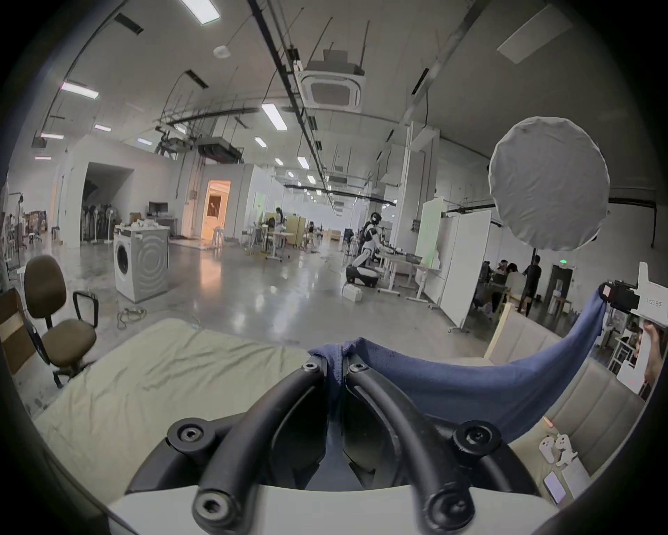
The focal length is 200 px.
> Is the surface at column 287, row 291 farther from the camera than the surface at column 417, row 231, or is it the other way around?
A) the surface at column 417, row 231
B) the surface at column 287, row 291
A
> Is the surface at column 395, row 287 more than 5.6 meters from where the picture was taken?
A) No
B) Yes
A
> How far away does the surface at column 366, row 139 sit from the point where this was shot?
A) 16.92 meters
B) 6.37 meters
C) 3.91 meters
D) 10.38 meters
B
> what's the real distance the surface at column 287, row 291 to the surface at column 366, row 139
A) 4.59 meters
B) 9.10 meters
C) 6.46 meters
C
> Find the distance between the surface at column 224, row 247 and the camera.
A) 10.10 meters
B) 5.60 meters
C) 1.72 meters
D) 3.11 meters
B
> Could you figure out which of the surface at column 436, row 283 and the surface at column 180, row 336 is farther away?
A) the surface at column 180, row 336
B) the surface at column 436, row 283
B
